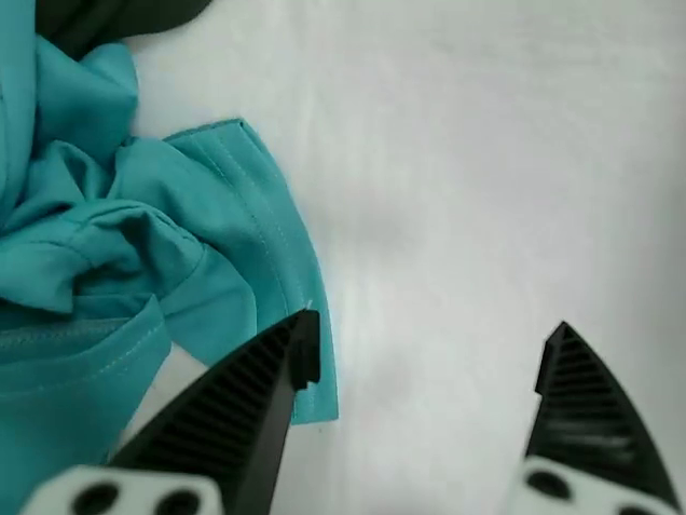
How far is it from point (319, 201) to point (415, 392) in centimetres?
7.9

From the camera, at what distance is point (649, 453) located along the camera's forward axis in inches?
3.13

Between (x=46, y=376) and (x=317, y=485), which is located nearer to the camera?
(x=46, y=376)

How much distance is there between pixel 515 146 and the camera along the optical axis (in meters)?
0.17

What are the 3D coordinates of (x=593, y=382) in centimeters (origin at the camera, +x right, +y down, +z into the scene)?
(5.0, 2.5, 9.8)

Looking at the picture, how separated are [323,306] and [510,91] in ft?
0.32

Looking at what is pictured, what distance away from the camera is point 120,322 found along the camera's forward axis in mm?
162

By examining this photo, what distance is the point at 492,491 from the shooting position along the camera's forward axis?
0.18 m

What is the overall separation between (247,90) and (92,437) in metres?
0.13

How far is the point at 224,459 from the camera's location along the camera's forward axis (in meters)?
0.08

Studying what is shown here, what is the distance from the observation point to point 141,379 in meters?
0.17

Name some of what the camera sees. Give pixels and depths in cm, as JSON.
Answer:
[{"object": "teal shirt", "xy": [128, 246], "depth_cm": 15.2}]

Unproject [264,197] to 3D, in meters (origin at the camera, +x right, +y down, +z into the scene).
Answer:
(-0.027, -0.021, 0.171)

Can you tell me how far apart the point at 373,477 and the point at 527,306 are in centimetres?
8.8

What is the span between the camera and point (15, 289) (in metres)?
0.13

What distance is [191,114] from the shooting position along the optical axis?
17.7cm

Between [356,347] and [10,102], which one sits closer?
[10,102]
